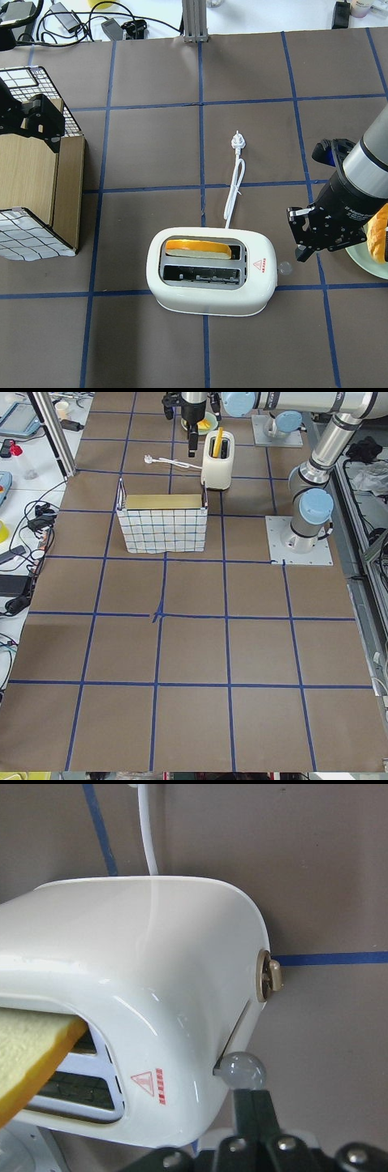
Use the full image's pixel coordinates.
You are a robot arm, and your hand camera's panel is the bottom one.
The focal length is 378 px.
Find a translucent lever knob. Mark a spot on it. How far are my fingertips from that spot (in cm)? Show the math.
Where the fingertips would meet: pixel (251, 1113), depth ≈ 16.0 cm
Translucent lever knob: pixel (242, 1070), depth ≈ 19.0 cm
Forward = object depth - fingertip depth = 19.0 - 16.0 = 3.0 cm
Right of the fingertips ≈ -0.2 cm
Down from the fingertips ≈ -1.1 cm
Straight-line distance = sqrt(forward^2 + right^2 + down^2) = sqrt(3.0^2 + (-0.2)^2 + (-1.1)^2) = 3.2 cm
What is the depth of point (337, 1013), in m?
0.33
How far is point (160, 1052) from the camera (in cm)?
18.0
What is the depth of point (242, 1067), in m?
0.19
